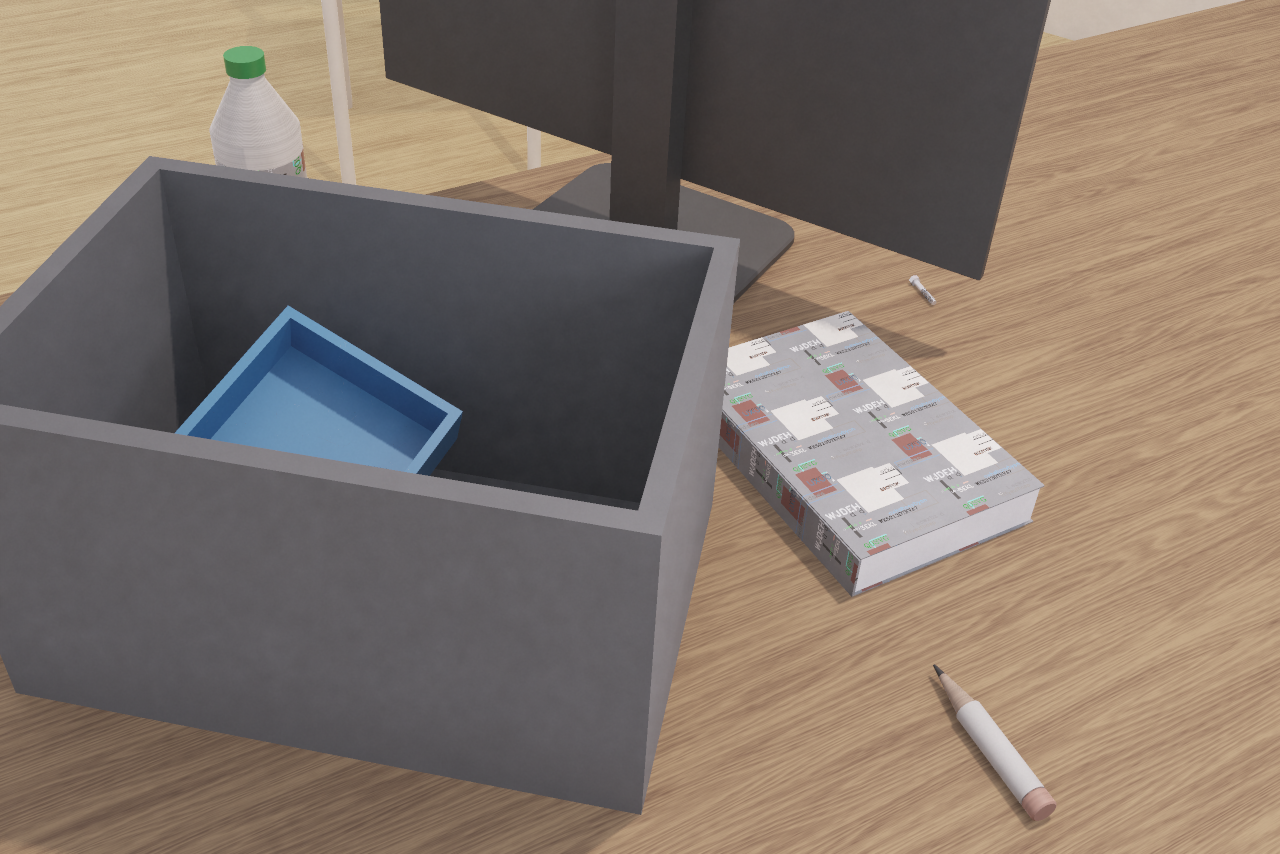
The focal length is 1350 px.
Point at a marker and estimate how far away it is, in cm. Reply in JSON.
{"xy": [999, 751], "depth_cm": 77.9}
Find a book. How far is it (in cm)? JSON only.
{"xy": [865, 453], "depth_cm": 94.6}
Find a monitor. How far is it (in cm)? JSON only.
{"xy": [753, 109], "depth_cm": 107.8}
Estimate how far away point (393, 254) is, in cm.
85.0
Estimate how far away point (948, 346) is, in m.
1.108
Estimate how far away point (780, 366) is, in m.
1.019
